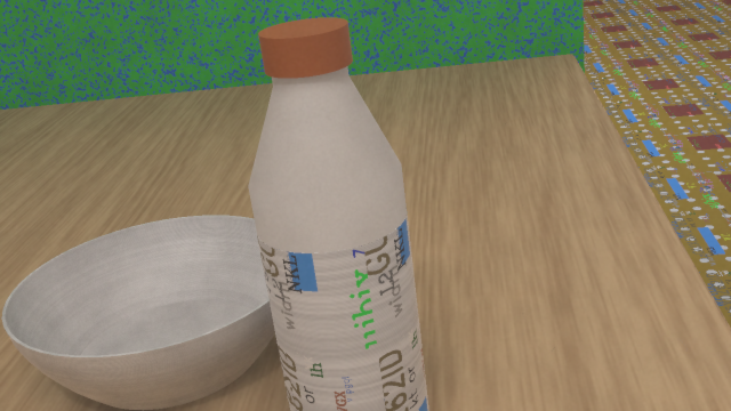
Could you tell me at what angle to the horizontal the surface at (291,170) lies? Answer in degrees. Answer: 67°
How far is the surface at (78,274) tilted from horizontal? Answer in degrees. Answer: 67°
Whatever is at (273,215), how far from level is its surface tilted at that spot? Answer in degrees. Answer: 90°
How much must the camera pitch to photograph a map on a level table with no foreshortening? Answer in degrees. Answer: 67°
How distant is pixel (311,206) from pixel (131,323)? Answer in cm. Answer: 22.0 centimetres
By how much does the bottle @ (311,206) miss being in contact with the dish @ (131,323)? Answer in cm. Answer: 3.2 centimetres
